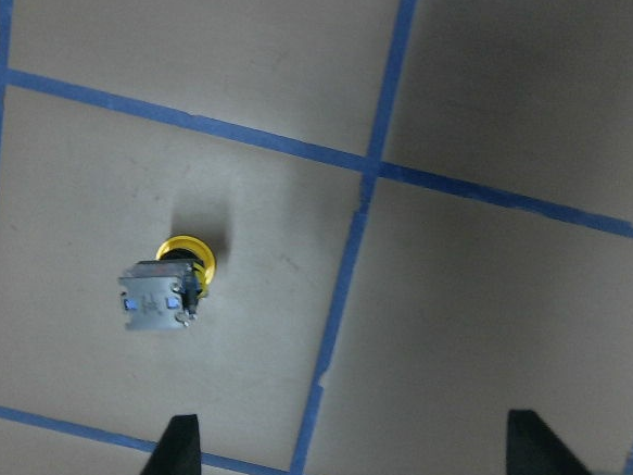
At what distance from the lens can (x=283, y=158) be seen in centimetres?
31.2

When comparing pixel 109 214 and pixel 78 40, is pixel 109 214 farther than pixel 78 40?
Yes

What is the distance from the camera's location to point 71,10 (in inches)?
11.43

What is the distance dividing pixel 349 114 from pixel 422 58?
0.175ft

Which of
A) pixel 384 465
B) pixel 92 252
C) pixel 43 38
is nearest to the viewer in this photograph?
pixel 43 38

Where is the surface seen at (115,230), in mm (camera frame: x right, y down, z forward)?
(-128, -4, 323)

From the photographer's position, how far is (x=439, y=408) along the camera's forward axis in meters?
0.352

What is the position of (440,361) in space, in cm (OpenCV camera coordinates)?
(8.4, 8.4, 34.3)

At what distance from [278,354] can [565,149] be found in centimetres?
22.4

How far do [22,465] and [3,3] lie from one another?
30.9 centimetres

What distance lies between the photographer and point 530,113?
0.304m

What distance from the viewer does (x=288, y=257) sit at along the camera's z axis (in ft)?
1.069

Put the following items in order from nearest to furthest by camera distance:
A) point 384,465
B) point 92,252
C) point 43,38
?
point 43,38 → point 92,252 → point 384,465

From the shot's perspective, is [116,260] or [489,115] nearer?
[489,115]

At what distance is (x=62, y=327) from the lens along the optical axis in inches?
13.35

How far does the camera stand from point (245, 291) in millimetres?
333

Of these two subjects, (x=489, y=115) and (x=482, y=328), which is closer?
(x=489, y=115)

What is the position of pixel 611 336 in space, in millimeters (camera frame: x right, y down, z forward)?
(197, 66, 338)

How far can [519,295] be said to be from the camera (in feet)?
1.088

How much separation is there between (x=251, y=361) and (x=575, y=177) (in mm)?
239

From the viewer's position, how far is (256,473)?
368 millimetres

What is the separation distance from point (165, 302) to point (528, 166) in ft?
0.757

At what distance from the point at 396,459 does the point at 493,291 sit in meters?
0.139
